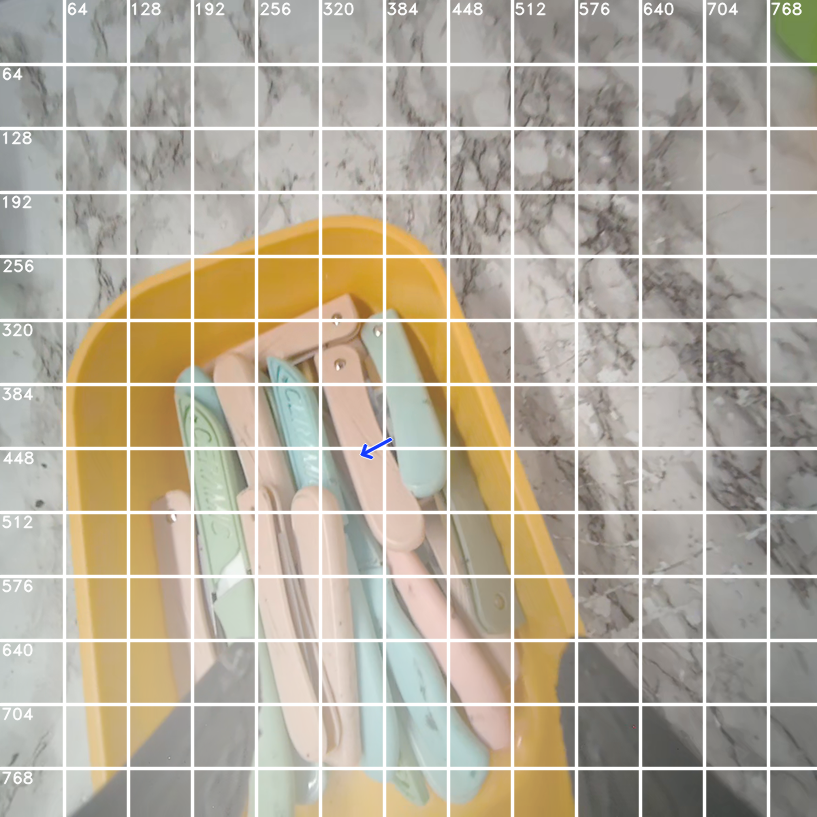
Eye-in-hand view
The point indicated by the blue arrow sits 116 mm from the gripper's fingertips.
